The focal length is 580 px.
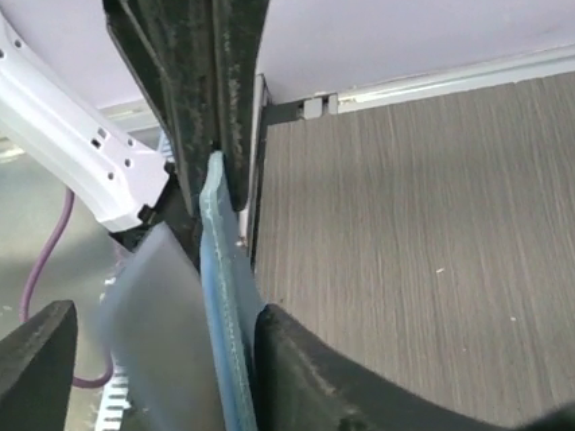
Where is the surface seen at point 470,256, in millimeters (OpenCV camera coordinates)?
(153, 36, 536)

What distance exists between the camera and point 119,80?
2.499 ft

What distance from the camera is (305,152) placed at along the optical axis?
0.66m

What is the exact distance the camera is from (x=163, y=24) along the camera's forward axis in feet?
0.47

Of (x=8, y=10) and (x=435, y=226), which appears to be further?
(x=8, y=10)

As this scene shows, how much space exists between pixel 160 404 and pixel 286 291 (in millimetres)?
432

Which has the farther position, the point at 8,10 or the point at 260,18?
the point at 8,10

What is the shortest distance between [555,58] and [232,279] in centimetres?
62.5

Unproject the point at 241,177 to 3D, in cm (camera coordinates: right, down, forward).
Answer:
(-1.3, -1.1, 16.4)

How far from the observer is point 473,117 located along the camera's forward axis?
24.96 inches

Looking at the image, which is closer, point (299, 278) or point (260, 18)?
point (260, 18)

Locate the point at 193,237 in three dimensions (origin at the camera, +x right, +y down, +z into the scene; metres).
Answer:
(-0.066, 0.015, 0.400)

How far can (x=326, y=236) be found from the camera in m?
0.58

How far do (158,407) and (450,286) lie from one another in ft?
1.41

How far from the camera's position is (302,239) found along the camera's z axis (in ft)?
1.93

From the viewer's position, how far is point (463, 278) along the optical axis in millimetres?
525

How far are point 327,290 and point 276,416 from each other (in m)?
0.44

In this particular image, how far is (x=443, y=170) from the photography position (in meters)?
0.60

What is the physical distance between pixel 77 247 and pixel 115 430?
0.24 m

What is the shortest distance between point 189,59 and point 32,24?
65.4cm

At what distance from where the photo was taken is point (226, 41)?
0.15 meters

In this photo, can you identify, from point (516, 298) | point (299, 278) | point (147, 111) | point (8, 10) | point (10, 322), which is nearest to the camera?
point (516, 298)

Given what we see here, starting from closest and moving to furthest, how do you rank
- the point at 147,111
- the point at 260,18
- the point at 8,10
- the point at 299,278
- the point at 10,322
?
the point at 260,18, the point at 299,278, the point at 10,322, the point at 8,10, the point at 147,111
